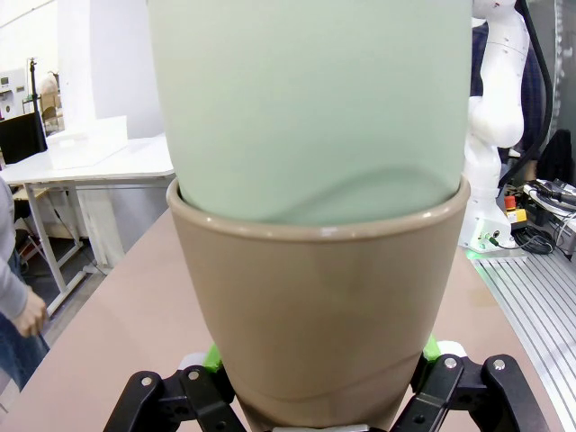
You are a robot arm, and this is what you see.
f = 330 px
Identify whichever of pixel column 133, row 36 and pixel column 367, row 241 lies farther from the camera.
=> pixel column 133, row 36
Identify whichever of pixel column 230, row 50 and pixel column 151, row 290 lies farther from the camera.
=> pixel column 151, row 290
Identify whichever of pixel column 430, row 301 and pixel column 215, row 104 lies farther from the camera.
=> pixel column 430, row 301
distance from camera to pixel column 193, row 224?
=> 68 mm
Please compute the straight-line distance between pixel column 230, row 50 and pixel column 430, row 301.
=> 74 mm
